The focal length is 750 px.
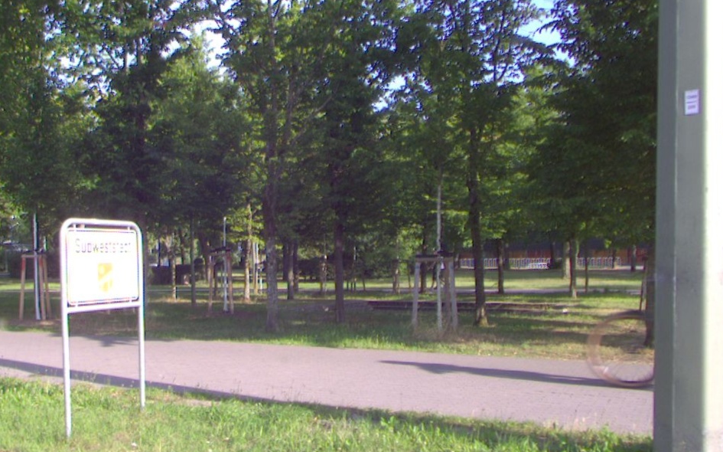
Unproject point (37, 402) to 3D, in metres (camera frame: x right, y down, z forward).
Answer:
(-3.16, 1.66, 6.88)

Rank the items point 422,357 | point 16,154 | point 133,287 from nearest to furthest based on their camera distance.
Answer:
point 133,287 → point 422,357 → point 16,154

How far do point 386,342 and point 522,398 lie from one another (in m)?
4.13

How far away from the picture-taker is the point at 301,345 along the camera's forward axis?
11190 millimetres

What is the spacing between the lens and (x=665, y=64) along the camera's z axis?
5.26 metres

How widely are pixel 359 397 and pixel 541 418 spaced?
5.27ft

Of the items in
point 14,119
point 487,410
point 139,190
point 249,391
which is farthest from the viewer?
point 14,119

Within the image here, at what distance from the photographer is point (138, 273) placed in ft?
21.9

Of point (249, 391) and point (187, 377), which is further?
point (187, 377)

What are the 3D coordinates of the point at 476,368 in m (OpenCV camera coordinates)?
(1.33, 1.62, 9.18)

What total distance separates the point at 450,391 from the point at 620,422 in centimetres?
173

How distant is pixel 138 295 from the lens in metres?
6.67

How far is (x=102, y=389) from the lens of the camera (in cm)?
777

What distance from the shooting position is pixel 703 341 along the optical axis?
4989mm

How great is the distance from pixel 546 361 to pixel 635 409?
8.40ft

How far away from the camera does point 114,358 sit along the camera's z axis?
32.5 ft

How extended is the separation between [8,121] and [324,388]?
12.8 m

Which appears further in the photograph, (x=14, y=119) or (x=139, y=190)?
(x=14, y=119)

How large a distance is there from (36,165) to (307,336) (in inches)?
304

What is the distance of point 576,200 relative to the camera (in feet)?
34.8

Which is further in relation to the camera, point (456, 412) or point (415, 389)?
point (415, 389)

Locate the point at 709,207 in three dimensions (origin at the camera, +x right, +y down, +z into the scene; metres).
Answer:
(2.08, -0.10, 5.04)

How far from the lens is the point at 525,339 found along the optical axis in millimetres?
12399
